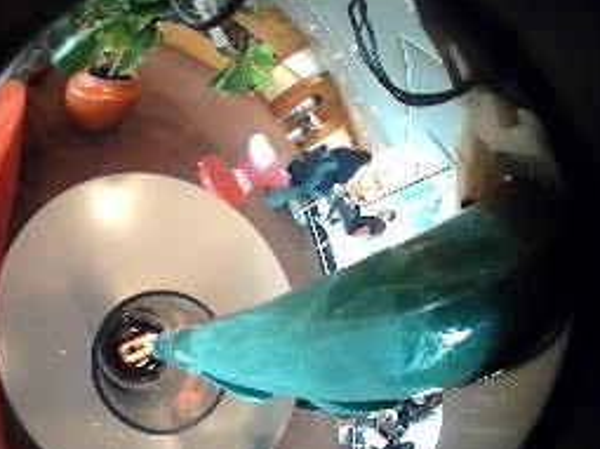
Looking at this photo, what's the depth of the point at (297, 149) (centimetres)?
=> 599.7 cm
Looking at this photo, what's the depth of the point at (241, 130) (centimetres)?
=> 314.2 cm
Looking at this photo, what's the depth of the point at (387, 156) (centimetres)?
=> 428.6 cm
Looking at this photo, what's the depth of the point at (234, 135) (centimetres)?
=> 279.2 cm
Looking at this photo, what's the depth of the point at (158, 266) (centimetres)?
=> 29.9 cm
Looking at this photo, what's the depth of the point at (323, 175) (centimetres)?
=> 252.2 cm
